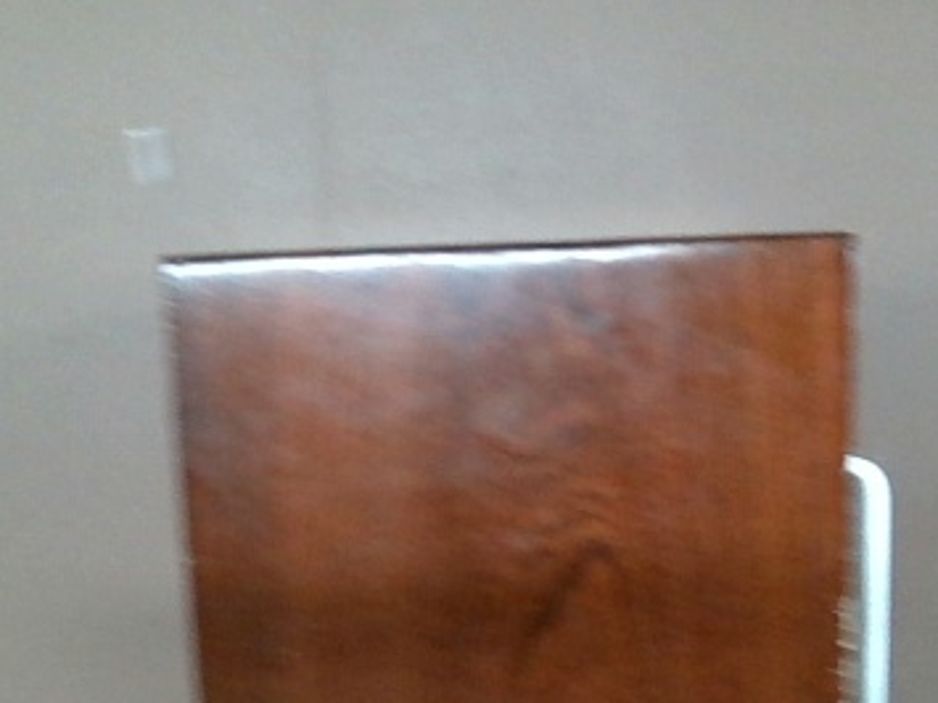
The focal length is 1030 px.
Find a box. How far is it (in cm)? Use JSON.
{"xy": [519, 659], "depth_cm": 39.8}
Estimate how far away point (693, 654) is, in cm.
40.0
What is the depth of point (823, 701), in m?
0.40
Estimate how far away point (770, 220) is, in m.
0.58
